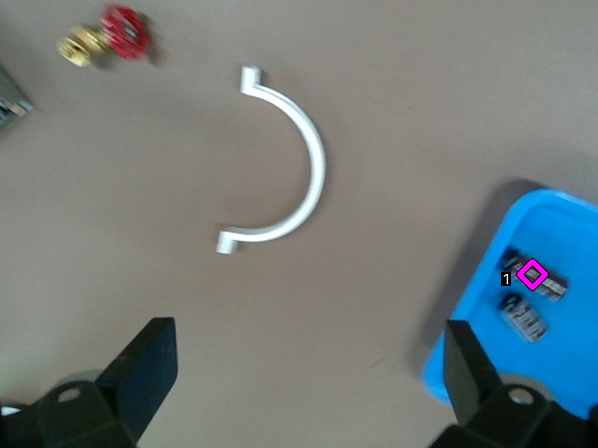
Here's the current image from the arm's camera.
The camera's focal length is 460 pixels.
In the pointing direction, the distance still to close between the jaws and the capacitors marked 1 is 11 in.
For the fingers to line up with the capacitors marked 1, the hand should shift 8 in to the right.
